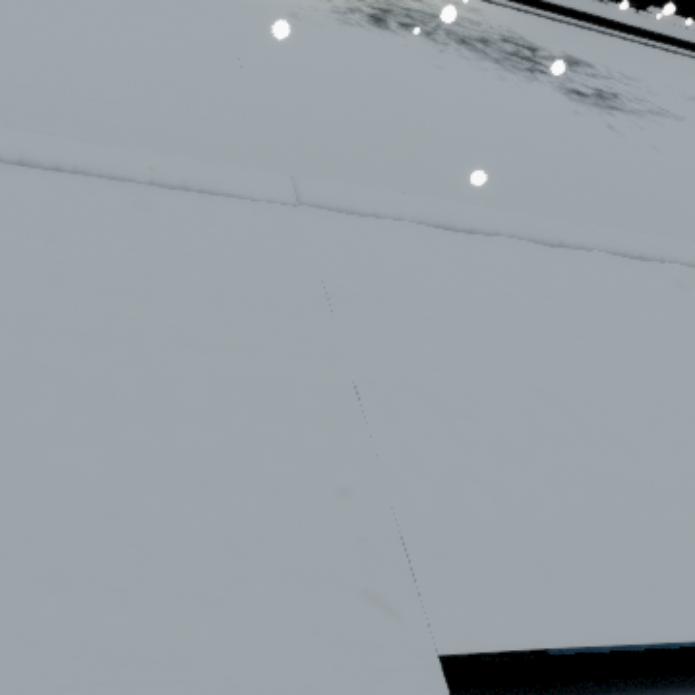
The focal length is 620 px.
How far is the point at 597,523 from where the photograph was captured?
2.30m

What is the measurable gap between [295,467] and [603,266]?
2.82 metres

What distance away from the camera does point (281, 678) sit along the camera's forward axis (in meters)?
1.53

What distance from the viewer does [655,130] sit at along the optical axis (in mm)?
8783

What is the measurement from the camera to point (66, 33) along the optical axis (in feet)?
17.4

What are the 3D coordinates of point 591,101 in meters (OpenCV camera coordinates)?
(3.36, -3.42, 9.09)

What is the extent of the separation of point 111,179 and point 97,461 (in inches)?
72.6

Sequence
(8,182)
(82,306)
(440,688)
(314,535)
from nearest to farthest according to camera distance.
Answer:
(440,688) < (314,535) < (82,306) < (8,182)

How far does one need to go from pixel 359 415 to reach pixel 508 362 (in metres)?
0.91

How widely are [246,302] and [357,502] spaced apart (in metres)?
1.06

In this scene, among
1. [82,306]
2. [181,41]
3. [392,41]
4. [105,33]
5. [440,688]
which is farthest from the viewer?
[392,41]

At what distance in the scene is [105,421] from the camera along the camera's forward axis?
77.1 inches

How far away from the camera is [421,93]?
6972 mm

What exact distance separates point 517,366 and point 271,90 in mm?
4006

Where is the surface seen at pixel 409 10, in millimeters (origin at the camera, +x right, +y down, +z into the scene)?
(997, -5657, 10701)

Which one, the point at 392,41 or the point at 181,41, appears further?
the point at 392,41

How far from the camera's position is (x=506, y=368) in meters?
2.88

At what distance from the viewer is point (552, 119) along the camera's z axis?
772cm

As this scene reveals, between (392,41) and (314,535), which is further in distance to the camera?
(392,41)

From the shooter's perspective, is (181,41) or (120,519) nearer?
(120,519)

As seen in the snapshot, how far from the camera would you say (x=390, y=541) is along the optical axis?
6.40 ft

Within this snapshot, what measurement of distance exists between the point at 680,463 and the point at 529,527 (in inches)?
37.6

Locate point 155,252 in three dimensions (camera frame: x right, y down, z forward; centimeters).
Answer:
(-87, -43, 274)
